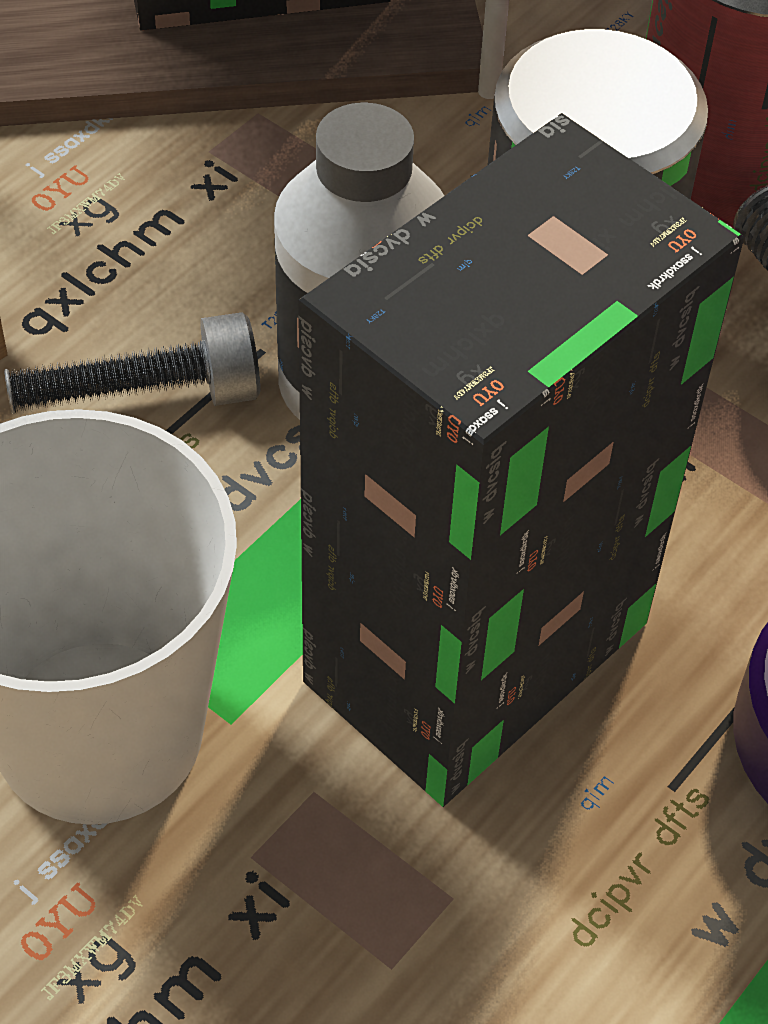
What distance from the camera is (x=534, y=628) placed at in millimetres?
555

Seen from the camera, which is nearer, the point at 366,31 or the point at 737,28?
the point at 737,28

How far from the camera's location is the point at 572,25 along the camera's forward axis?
80.6cm

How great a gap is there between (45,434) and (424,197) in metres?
0.147

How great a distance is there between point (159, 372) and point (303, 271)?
7.7 centimetres

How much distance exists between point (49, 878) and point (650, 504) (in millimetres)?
207

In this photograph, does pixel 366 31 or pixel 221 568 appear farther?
pixel 366 31

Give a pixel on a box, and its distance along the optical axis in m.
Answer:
[500, 445], 0.456 m

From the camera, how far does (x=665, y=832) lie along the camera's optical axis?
59.2cm

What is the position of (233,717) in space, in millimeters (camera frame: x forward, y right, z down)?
(611, -47, 64)

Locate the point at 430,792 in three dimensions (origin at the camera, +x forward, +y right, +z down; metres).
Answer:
(0.595, 0.014, 0.085)

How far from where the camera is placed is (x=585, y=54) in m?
0.614

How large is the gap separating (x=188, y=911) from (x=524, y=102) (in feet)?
0.863

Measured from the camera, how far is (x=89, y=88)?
75.8cm

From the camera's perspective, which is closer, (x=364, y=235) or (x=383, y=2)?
(x=364, y=235)

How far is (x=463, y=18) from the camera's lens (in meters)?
0.788

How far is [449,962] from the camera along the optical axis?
22.29 inches

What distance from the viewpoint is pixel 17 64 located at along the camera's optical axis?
2.509 feet
